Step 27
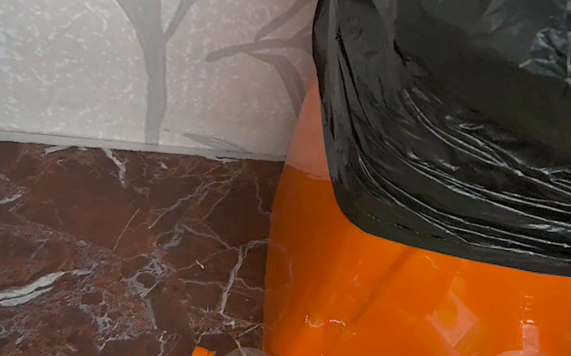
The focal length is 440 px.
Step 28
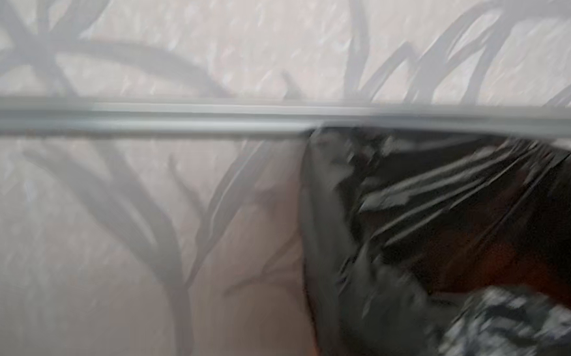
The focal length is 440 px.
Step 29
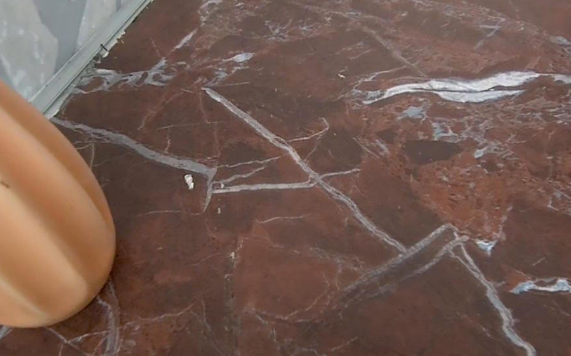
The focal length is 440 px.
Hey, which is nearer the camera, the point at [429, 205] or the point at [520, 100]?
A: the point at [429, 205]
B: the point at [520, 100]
A

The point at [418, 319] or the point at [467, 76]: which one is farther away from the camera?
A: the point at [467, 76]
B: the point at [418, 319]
A

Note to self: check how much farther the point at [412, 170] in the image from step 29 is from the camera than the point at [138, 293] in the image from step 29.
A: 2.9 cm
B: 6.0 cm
A

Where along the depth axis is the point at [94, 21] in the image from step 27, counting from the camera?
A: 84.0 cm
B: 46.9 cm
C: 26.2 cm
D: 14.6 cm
B

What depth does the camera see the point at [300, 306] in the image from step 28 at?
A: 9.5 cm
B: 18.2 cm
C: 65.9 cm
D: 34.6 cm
C

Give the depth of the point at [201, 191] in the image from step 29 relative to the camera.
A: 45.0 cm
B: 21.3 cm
B

